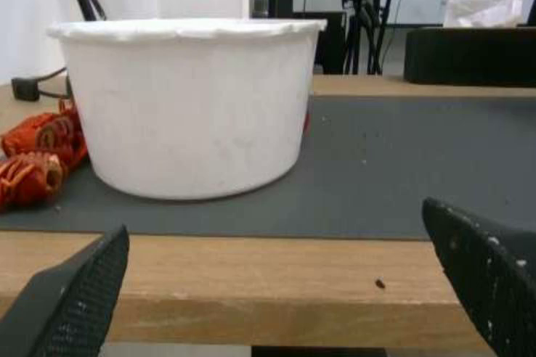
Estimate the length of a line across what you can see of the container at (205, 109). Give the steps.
Real size: about 16.9 cm
Edges: (78, 109), (306, 109)
Apparent size = 306 - 78 = 228 px
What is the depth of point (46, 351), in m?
0.07
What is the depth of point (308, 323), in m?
0.17
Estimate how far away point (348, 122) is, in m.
0.43
